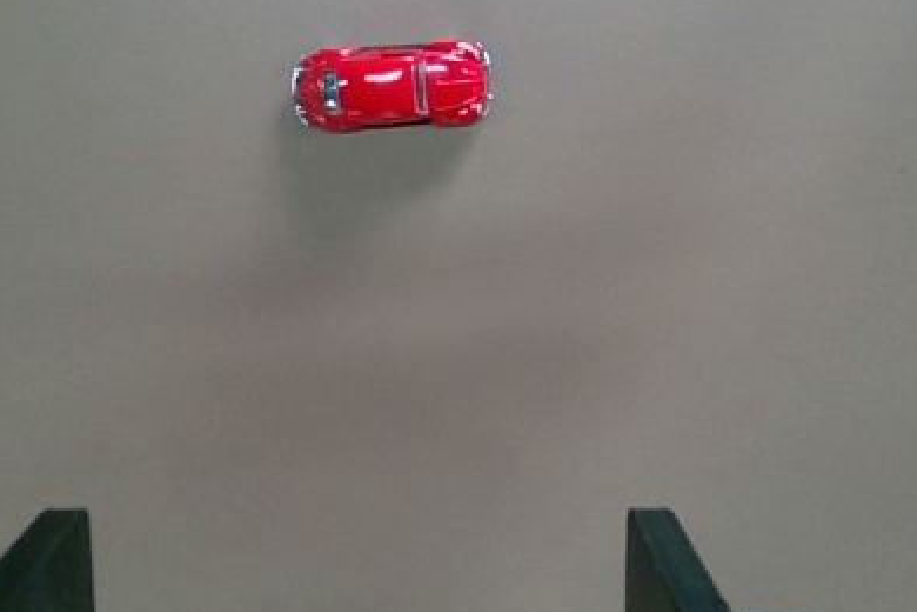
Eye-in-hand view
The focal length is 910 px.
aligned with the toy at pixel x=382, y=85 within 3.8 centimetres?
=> No
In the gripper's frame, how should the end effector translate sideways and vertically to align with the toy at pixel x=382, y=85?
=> Left 1.0 centimetres; up 8.6 centimetres
